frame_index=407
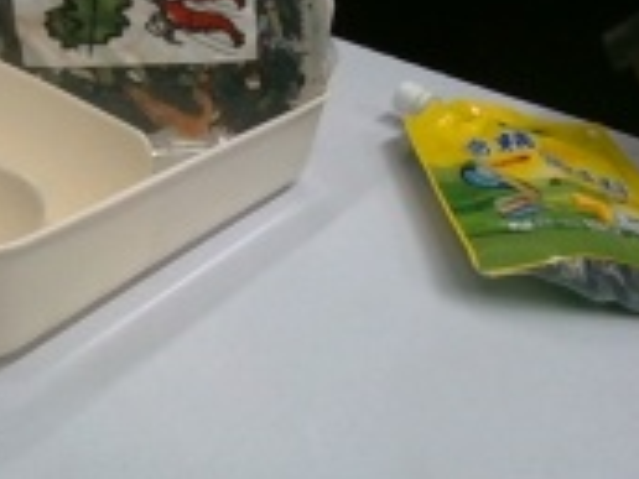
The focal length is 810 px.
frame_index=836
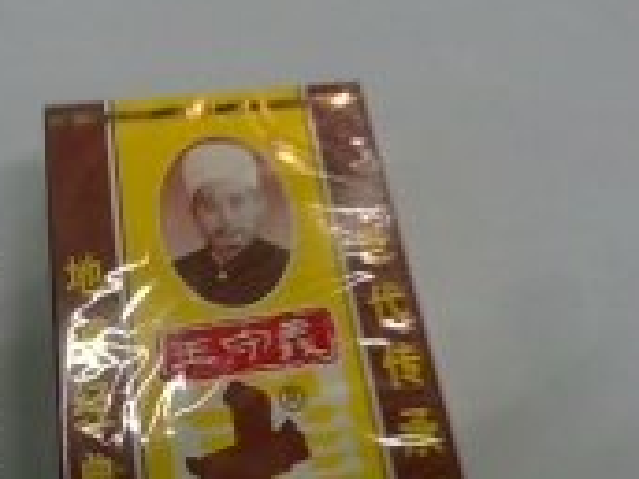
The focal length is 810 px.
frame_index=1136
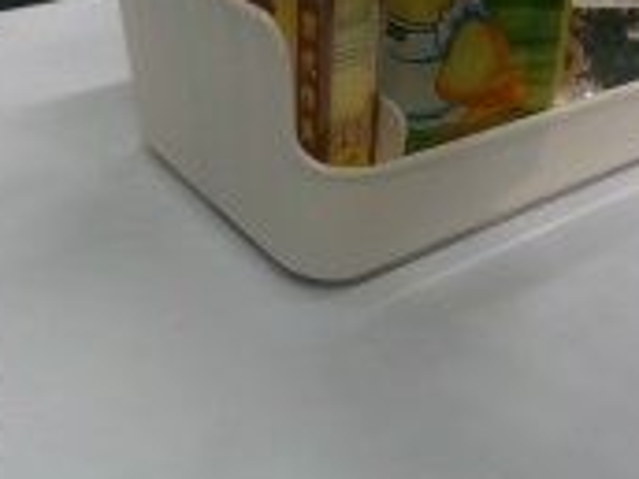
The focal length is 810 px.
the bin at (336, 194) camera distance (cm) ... 24
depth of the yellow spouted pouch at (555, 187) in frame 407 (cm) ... 41
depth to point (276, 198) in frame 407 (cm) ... 39
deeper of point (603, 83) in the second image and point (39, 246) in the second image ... point (603, 83) in the second image
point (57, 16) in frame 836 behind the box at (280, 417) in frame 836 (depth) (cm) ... 6
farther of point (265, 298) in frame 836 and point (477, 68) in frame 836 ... point (477, 68) in frame 836
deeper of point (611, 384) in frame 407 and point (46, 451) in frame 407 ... point (611, 384) in frame 407
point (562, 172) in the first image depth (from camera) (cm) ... 43
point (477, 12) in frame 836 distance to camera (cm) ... 20
